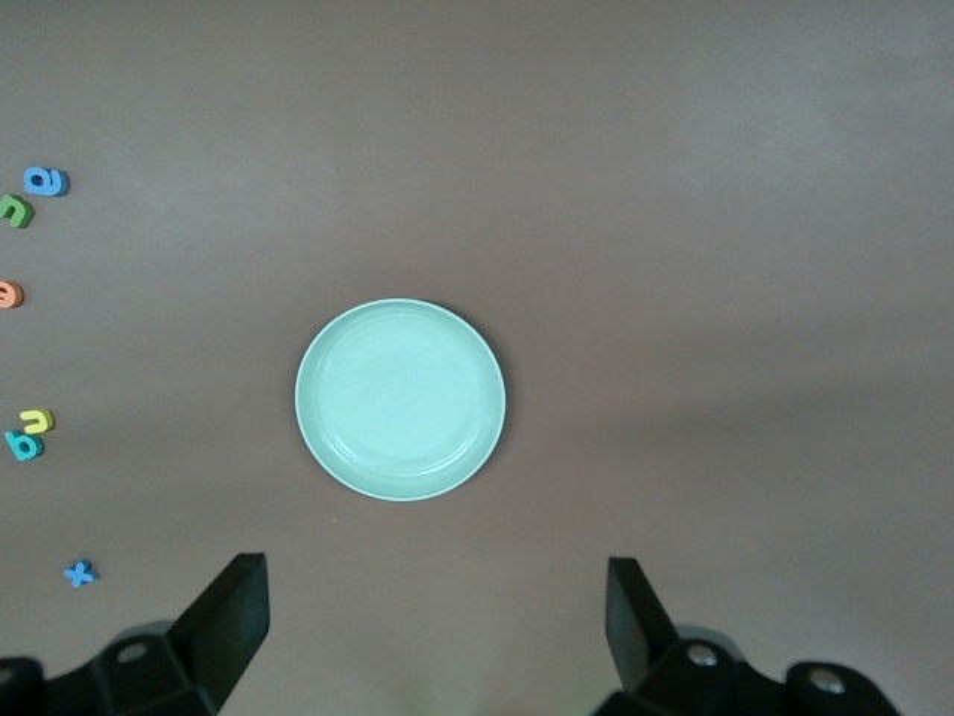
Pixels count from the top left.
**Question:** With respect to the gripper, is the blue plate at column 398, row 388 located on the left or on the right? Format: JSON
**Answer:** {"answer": "left"}

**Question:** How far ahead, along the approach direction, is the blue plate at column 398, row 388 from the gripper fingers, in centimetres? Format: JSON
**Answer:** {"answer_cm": 40.2}

